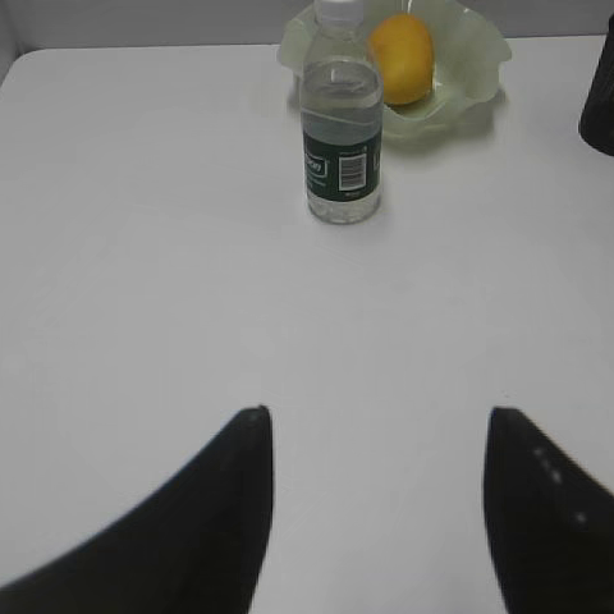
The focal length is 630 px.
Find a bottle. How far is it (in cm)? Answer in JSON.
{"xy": [342, 83], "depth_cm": 41.9}
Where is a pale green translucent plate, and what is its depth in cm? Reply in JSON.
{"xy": [472, 50], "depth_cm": 61.5}
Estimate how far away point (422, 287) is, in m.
0.455
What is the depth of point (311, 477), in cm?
35.8
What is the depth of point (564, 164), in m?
0.551
